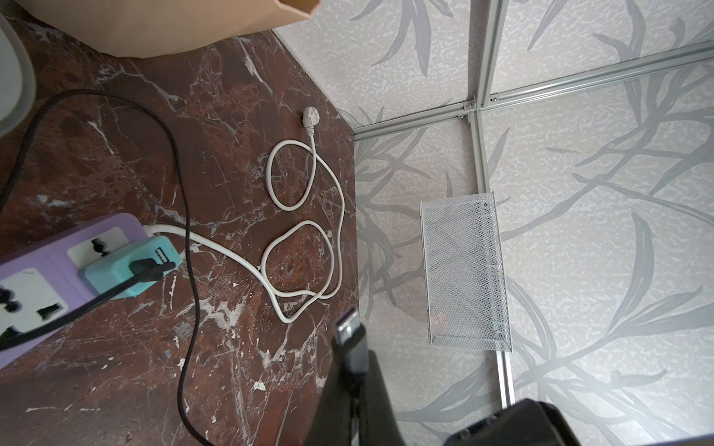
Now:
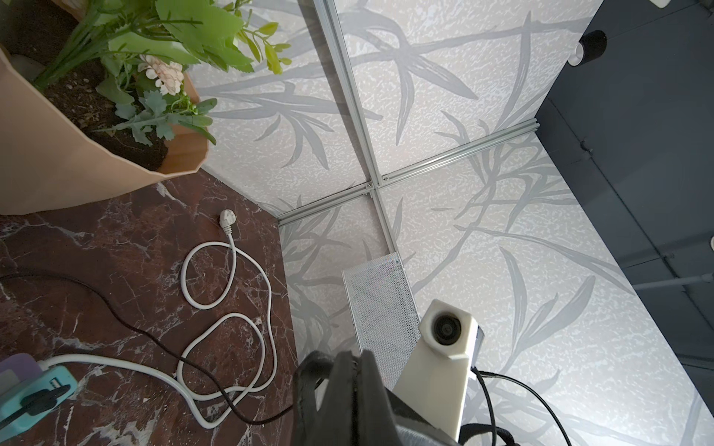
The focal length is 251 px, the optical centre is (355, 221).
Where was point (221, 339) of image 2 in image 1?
[298, 243]
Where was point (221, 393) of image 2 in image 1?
[296, 293]
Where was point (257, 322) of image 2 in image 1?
[328, 235]
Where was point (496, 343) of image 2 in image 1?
[587, 320]
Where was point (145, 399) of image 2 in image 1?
[235, 284]
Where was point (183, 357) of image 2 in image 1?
[266, 253]
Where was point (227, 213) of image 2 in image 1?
[311, 111]
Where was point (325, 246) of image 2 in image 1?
[400, 172]
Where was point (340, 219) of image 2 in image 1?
[423, 143]
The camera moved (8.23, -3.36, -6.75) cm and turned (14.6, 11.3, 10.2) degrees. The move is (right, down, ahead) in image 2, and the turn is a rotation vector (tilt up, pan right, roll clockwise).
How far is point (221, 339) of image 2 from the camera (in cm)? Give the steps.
Same point in image 1: (298, 243)
Lens distortion: small, but non-square pixels can throw off triangulation
Depth ~ 48.6 cm
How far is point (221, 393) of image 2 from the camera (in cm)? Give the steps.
Same point in image 1: (296, 293)
Lens distortion: small, but non-square pixels can throw off triangulation
Depth ~ 44.4 cm
